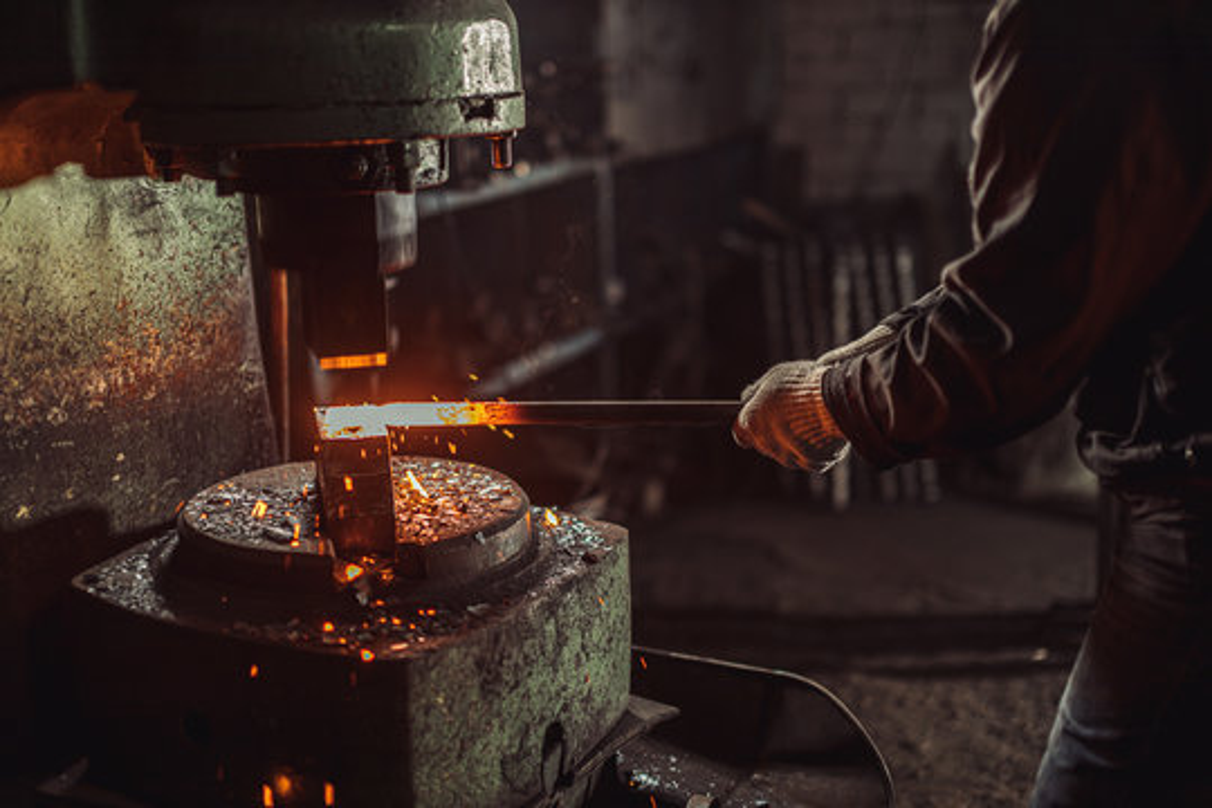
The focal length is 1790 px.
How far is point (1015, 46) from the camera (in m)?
1.674
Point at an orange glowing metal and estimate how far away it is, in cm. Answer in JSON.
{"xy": [407, 416], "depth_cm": 187.2}
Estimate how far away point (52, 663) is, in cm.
183.9
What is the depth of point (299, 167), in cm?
161.9
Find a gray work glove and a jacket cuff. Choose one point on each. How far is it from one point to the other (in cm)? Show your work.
Gray work glove: pixel (791, 418), depth ≈ 192.5 cm
Jacket cuff: pixel (856, 414), depth ≈ 183.7 cm
Gap in the image plane ≈ 5.8 cm
Depth gap = 192.5 − 183.7 = 8.8 cm
Distance = √(gap in the image plane² + depth gap²) = √(5.8² + 8.8²) = 10.5 cm
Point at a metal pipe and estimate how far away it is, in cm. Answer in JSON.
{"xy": [524, 414], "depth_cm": 190.5}
